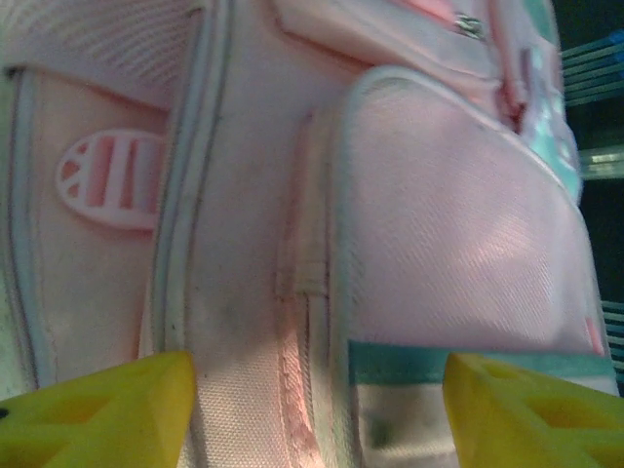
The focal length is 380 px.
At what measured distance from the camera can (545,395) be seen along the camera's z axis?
2.72 inches

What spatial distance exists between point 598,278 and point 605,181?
0.18m

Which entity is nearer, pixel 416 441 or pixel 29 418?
pixel 29 418

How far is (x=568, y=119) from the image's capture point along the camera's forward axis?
614 mm

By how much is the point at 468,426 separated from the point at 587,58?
0.60 meters

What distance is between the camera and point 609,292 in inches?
24.44

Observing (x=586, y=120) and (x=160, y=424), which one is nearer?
(x=160, y=424)

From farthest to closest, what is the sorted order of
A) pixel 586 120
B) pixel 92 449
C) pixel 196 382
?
pixel 586 120
pixel 196 382
pixel 92 449

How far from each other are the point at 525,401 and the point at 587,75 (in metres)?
0.62

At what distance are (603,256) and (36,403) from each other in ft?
2.61

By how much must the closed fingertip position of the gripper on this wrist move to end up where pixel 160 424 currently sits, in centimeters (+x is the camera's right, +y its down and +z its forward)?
(-3.1, 0.3, -2.0)

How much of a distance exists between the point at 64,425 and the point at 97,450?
11 mm

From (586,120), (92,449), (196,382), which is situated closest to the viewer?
(92,449)

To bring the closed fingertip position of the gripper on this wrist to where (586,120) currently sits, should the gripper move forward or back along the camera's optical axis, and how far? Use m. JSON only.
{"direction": "forward", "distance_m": 0.513}

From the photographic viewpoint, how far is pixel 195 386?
0.299 feet

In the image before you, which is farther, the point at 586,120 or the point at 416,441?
the point at 586,120

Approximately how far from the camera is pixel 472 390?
75 millimetres

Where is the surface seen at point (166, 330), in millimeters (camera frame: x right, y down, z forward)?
(-37, 24, 95)

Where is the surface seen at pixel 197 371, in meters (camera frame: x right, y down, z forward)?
(-0.029, 0.035, 0.095)

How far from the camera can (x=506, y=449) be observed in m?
0.06

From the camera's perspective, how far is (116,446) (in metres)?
0.06

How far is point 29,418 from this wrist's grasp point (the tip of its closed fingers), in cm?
5.7

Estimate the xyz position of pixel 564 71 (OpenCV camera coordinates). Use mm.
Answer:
(352, -226, 524)

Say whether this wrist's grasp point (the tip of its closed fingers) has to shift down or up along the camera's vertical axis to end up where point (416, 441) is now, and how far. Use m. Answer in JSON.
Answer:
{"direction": "down", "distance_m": 0.020}

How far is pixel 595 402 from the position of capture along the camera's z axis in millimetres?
66

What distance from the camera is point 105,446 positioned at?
0.182 ft
